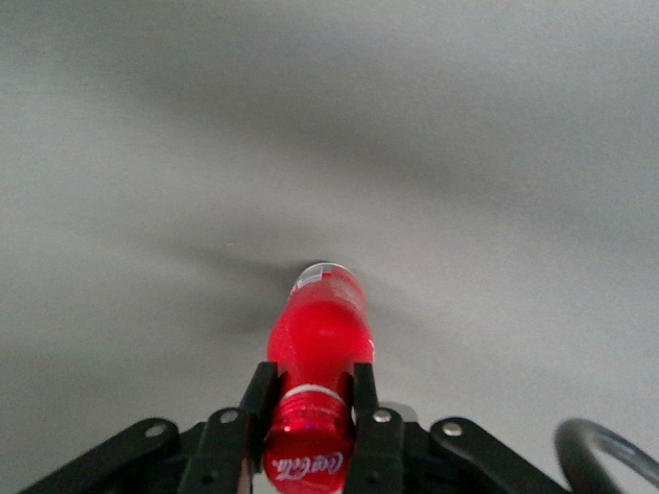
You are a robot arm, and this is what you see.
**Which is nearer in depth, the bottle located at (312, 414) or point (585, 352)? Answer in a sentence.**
It's the bottle located at (312, 414).

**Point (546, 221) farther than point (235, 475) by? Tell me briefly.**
Around 21.3 centimetres, I think.

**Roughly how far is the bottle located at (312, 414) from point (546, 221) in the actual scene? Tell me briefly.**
Somewhere around 26.1 centimetres.

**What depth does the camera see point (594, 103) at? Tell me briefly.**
Close to 28.9 centimetres.

